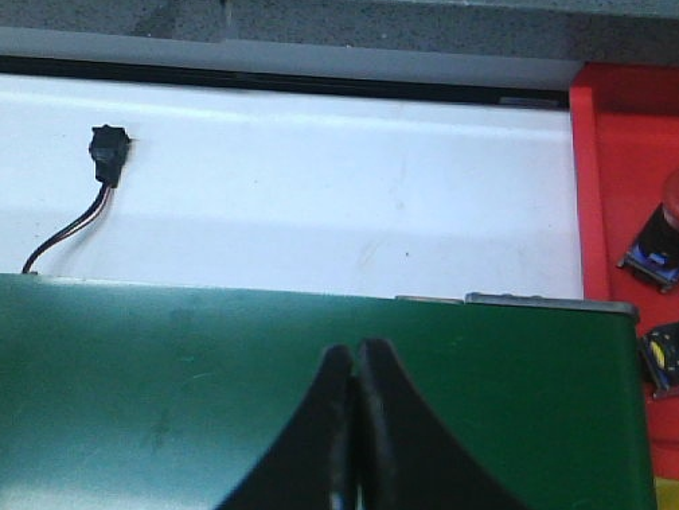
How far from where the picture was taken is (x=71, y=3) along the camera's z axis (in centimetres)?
39.4

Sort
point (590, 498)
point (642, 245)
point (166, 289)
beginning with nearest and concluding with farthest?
point (590, 498)
point (166, 289)
point (642, 245)

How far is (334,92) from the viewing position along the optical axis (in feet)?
1.476

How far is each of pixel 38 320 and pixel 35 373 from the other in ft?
0.081

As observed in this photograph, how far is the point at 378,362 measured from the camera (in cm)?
10.4

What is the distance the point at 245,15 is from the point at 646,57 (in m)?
0.233

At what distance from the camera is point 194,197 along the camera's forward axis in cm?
42.1

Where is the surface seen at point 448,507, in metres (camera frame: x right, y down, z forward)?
(0.011, 0.025, 0.068)

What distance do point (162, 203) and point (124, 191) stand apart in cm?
2.7

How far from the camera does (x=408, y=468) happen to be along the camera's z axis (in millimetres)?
76

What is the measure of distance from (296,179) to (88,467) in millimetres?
208

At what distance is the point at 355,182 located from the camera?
0.419m

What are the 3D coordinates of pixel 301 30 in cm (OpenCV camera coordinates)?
(-2.2, -13.4, 38.8)

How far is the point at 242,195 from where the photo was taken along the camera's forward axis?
1.376 ft

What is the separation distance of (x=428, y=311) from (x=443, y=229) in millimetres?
109

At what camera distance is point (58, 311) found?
31.4 cm

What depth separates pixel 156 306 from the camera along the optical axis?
0.312 metres

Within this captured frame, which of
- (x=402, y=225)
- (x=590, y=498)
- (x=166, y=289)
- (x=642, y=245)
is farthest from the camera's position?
(x=402, y=225)

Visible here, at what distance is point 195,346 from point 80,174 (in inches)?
7.52

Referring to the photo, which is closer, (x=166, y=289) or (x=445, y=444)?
(x=445, y=444)

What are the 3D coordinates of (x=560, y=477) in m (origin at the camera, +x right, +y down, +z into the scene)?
(0.089, 0.089, 0.269)

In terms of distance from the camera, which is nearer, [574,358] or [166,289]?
[574,358]

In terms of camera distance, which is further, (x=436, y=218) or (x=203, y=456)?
(x=436, y=218)
